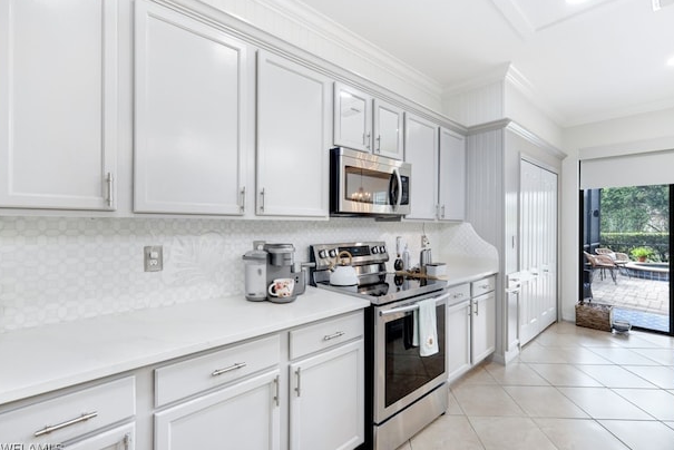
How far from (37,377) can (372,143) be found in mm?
2095

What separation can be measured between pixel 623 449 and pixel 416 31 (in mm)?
3137

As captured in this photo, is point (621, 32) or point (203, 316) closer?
point (203, 316)

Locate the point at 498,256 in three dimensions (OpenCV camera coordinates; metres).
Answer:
(1.54, 0.30, 3.13)

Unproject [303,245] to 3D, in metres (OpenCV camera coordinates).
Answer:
(-0.24, 0.15, 2.38)

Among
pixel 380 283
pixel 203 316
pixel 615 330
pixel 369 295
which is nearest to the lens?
pixel 203 316

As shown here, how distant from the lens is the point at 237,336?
4.32ft

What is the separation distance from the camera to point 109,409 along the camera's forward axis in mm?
1052

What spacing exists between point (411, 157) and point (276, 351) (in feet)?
6.31

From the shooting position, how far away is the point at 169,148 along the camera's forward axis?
147cm

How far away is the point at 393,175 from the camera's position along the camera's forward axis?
248 centimetres

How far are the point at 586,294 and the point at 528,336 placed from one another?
164cm

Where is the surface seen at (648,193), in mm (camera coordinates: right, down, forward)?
(3834, -391, 4002)

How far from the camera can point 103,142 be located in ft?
4.26

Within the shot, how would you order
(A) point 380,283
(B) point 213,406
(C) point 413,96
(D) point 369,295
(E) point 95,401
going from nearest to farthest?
(E) point 95,401
(B) point 213,406
(D) point 369,295
(A) point 380,283
(C) point 413,96

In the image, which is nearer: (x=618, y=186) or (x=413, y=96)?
(x=413, y=96)

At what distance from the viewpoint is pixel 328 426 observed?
168cm

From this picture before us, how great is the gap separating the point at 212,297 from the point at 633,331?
5019 mm

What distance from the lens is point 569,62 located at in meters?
3.01

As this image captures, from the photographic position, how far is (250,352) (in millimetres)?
1391

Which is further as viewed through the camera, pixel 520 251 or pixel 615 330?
pixel 615 330

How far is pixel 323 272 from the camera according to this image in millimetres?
2409

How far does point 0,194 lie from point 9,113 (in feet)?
0.89
